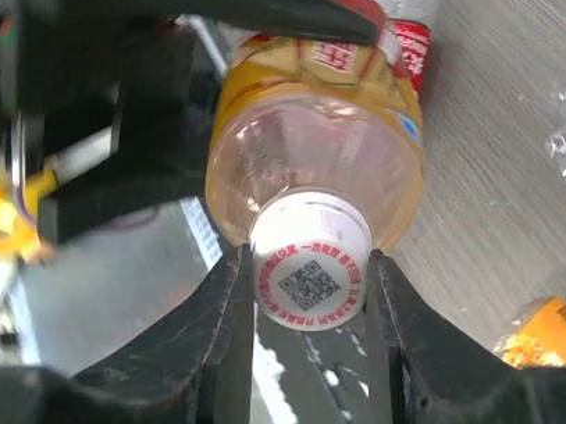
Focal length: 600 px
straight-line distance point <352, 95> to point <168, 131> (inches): 4.2
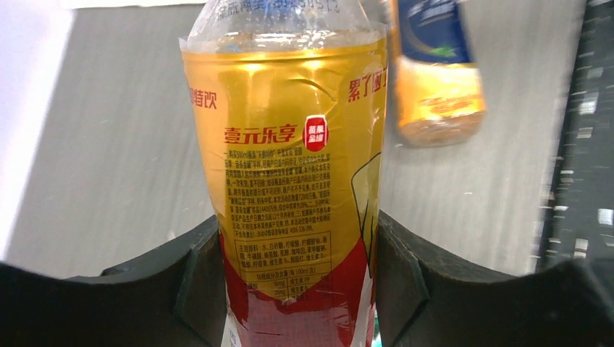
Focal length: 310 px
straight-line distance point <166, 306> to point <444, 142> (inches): 10.7
